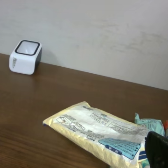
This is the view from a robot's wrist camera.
1. By how much should the gripper move forward to bring its tips level with the yellow packet at column 104, row 133? No need to be exact. Spell it out.
fifteen centimetres
2. Sideways move to line up with the yellow packet at column 104, row 133, please. No need to be exact. Spell it out.
right six centimetres
